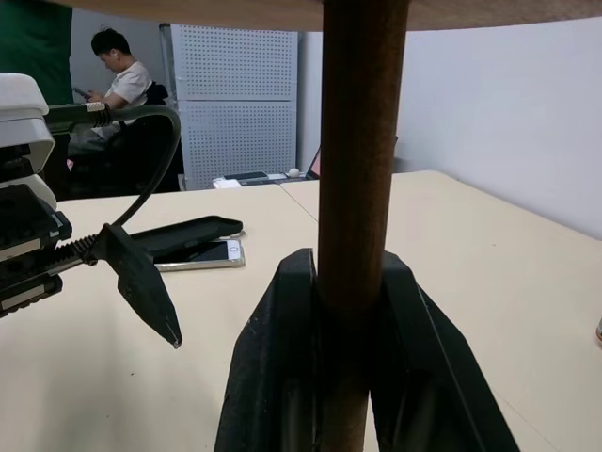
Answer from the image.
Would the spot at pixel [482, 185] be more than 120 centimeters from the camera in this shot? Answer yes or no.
No.
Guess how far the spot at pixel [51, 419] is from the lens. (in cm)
Roughly 25.1 centimeters.
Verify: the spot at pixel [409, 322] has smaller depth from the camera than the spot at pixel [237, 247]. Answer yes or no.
Yes.
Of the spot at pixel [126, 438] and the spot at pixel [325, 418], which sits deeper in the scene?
The spot at pixel [126, 438].
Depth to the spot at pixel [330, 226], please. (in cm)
Roughly 6.5 centimeters.
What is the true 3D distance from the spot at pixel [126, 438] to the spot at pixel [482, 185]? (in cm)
Roughly 74.8 centimeters.
